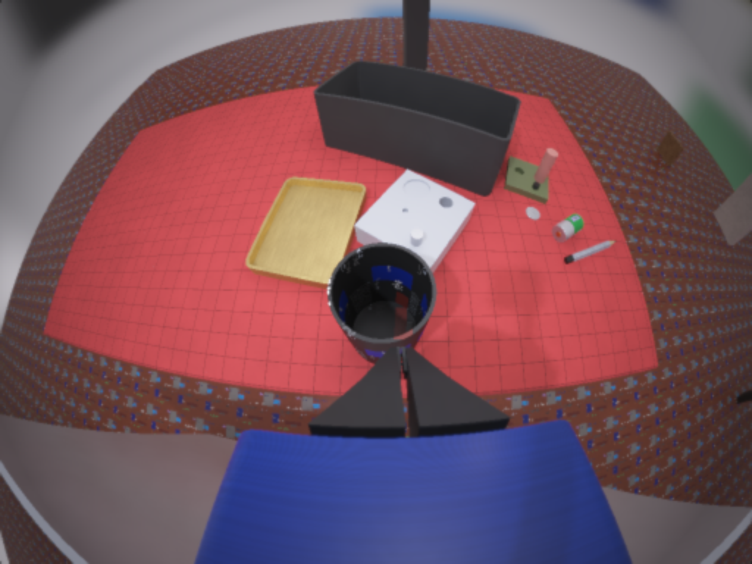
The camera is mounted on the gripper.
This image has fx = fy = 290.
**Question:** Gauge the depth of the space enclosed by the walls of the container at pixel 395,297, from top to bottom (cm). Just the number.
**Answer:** 11.1

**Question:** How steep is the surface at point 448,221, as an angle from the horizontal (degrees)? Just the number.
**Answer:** 0

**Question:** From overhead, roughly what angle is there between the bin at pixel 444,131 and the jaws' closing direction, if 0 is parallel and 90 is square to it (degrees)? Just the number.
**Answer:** 27

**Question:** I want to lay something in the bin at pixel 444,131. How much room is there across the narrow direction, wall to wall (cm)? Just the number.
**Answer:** 12.8

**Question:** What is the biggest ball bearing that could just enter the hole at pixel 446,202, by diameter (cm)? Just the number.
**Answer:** 1.8

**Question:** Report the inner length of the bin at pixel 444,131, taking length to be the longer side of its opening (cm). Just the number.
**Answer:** 27.6

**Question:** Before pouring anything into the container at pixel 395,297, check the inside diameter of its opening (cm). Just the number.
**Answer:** 7.2

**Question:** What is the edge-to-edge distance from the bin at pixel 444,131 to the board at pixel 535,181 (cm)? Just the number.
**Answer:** 0.9

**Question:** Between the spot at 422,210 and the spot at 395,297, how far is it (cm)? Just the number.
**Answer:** 11.1

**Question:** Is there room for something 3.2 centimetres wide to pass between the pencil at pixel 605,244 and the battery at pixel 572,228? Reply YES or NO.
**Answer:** NO

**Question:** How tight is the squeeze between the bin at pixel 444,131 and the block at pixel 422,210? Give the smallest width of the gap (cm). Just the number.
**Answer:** 3.4

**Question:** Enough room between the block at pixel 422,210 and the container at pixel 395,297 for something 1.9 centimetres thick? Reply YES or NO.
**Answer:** YES

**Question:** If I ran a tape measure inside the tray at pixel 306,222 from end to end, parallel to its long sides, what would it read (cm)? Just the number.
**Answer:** 14.5

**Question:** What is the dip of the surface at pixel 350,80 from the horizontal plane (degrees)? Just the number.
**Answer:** 90

